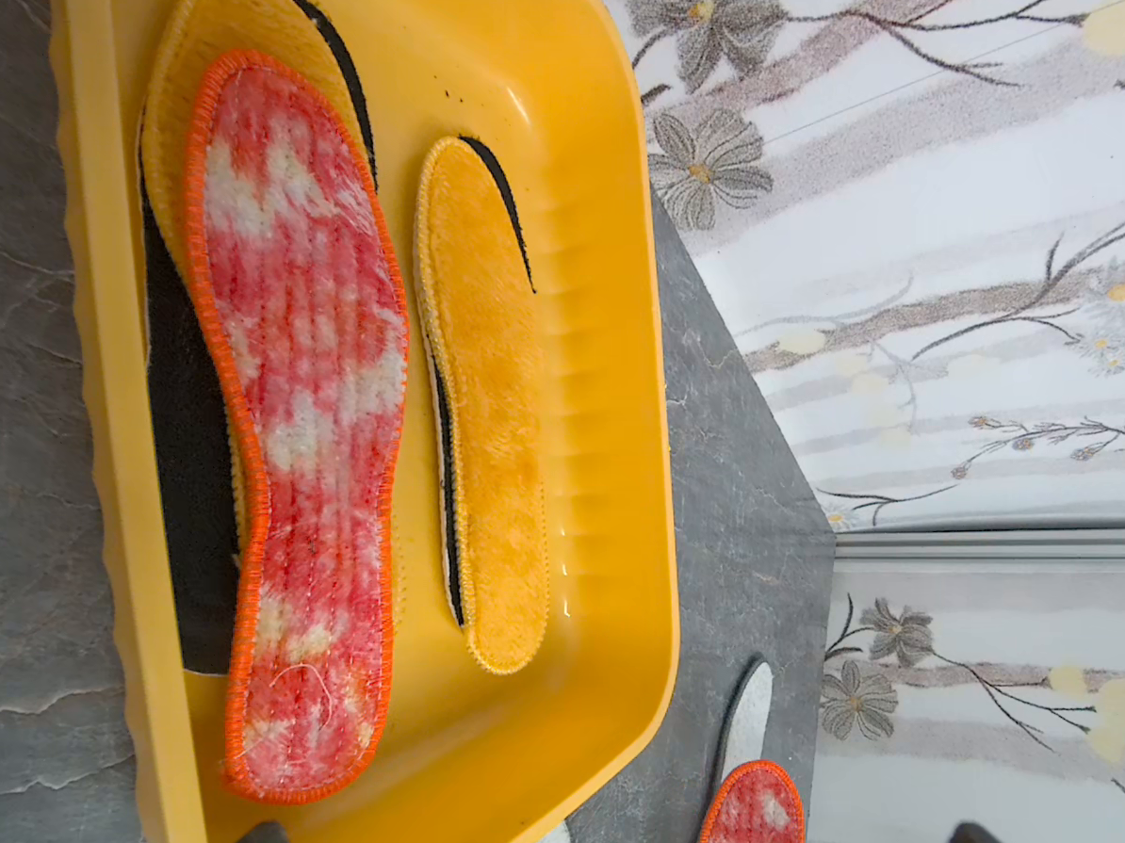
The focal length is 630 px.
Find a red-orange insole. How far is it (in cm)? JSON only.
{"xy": [292, 259], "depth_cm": 20.9}
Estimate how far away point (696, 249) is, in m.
0.577
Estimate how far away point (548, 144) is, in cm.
34.1
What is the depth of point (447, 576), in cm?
29.0
